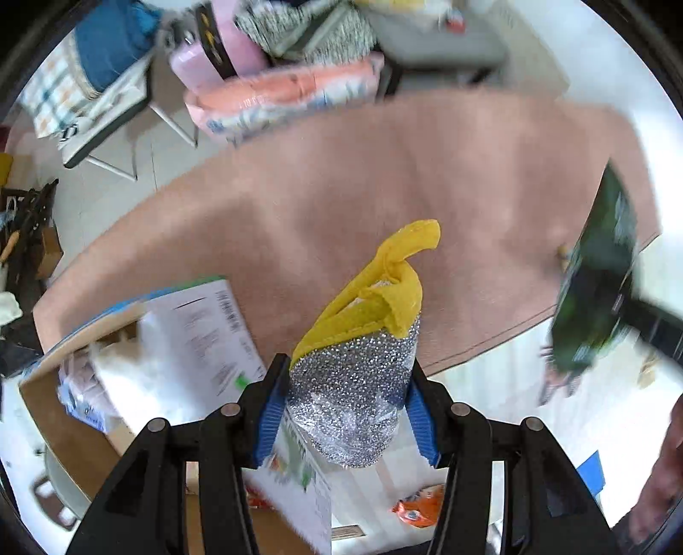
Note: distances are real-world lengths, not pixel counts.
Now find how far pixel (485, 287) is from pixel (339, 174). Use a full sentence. A straight line from pixel (339, 174) to pixel (485, 287) would be 158 mm long.
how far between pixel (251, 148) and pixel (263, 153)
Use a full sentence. The direct distance between pixel (251, 148) and pixel (263, 153) works out to 12 mm.
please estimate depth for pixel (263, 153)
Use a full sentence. From where the picture was taken, pixel (263, 153) is about 182 mm away.
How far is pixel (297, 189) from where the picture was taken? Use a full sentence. In camera coordinates, pixel (297, 189) has a depth of 189 mm.
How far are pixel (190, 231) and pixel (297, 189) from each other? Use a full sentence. Pixel (190, 231) and pixel (297, 189) sit about 95 mm from each other.
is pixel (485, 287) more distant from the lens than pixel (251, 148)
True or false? True.
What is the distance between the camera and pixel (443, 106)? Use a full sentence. The photo places pixel (443, 106) at a depth of 184 mm.
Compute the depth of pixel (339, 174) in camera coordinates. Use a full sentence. Pixel (339, 174) lies at roughly 190 mm from the camera.
